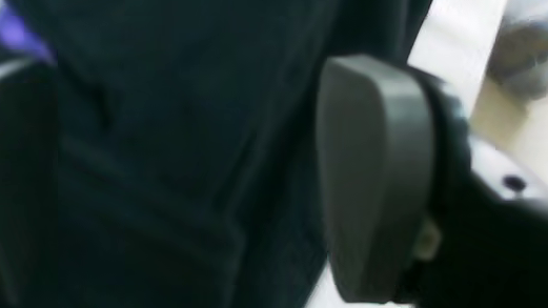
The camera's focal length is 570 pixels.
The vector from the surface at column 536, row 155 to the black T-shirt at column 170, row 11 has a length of 139.0 cm.
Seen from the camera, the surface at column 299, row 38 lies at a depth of 25.9 cm.
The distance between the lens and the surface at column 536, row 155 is 146.2 cm.
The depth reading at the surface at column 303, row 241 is 24.8 cm.
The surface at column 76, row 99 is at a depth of 22.2 cm.
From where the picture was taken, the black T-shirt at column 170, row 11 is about 24.6 cm away.
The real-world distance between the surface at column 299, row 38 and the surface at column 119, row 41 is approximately 8.0 cm.
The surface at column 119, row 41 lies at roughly 23.2 cm from the camera.
